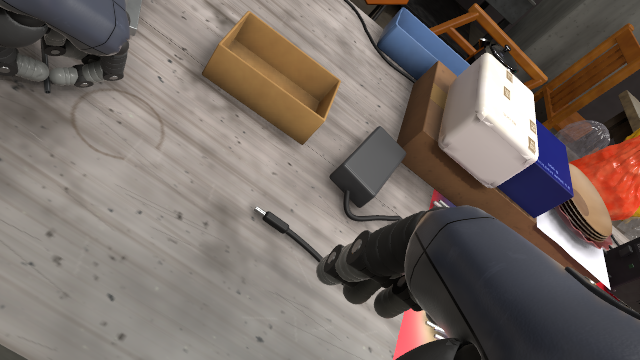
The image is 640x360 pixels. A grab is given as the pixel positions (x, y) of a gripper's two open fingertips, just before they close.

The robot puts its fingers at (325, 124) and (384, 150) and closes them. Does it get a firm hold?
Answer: No

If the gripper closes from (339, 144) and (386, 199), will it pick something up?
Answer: Yes

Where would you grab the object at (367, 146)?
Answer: [[340, 150], [383, 195]]

